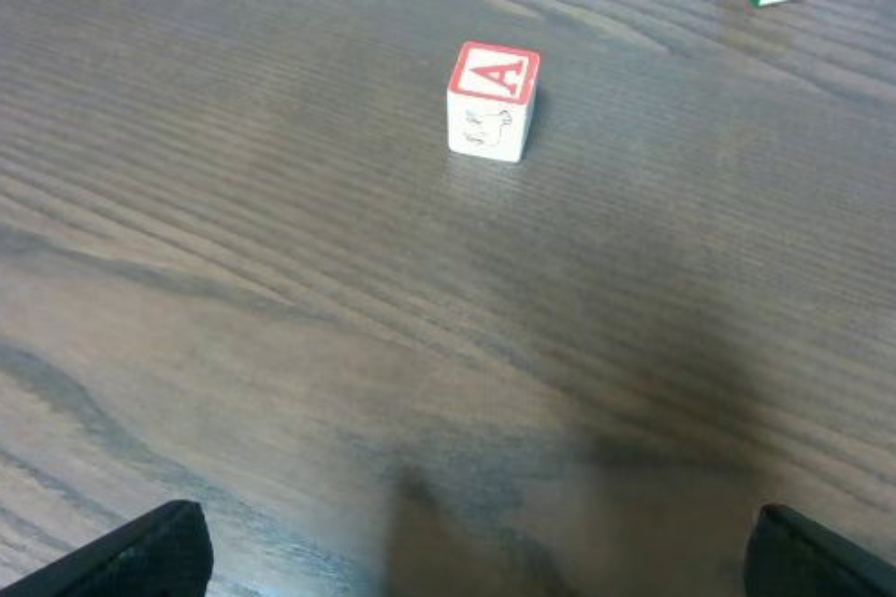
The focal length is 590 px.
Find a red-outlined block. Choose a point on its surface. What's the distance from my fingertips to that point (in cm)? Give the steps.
Where the fingertips would meet: pixel (467, 535), depth ≈ 9.5 cm
Red-outlined block: pixel (495, 73), depth ≈ 22.0 cm
Forward = object depth − fingertip depth = 22.0 − 9.5 = 12.5 cm
Right of the fingertips ≈ 0.9 cm
Down from the fingertips ≈ -12.9 cm
Total distance = √(forward² + right² + down²) = √(12.5² + 0.9² + (-12.9)²) = 18.0 cm
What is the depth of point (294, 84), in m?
0.258
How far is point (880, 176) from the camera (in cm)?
24.1
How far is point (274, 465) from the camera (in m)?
0.183
